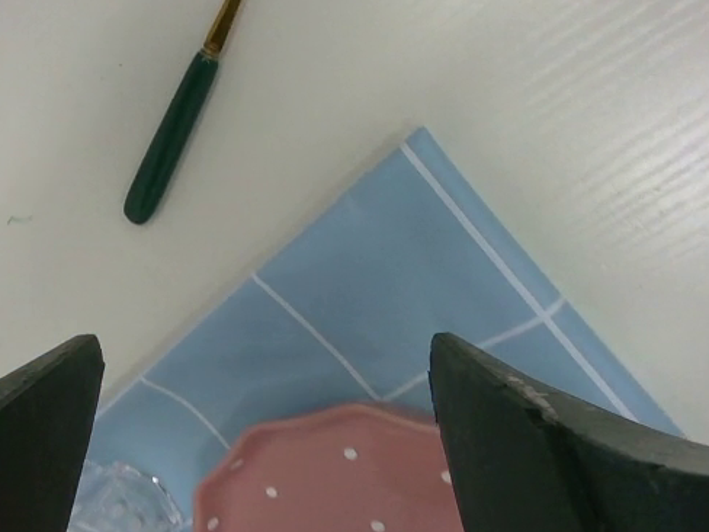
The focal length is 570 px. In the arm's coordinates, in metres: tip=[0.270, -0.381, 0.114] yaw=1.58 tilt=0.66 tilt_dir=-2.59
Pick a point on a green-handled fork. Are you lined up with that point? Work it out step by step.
Green-handled fork: at (164, 153)
Where the gripper would land, going straight down: (347, 253)
Error right in the image ≈ -0.081 m
Error up in the image ≈ 0.037 m
Image right, in the arm's axes = (cos(yaw), sin(yaw)) = (cos(1.58), sin(1.58)) = (-0.009, 1.000)
Image up, in the arm's axes = (-sin(yaw), cos(yaw)) = (-1.000, -0.009)
Move = error right · image right + error up · image up = -0.081 · (-0.009, 1.000) + 0.037 · (-1.000, -0.009) = (-0.036, -0.081) m
Goal = tip + move = (0.270, -0.381) + (-0.036, -0.081) = (0.234, -0.462) m
Distance to move = √((-0.036)² + (-0.081)²) = 0.089 m
Lined up (within 0.02 m)? 0.089 ≥ 0.02, so no
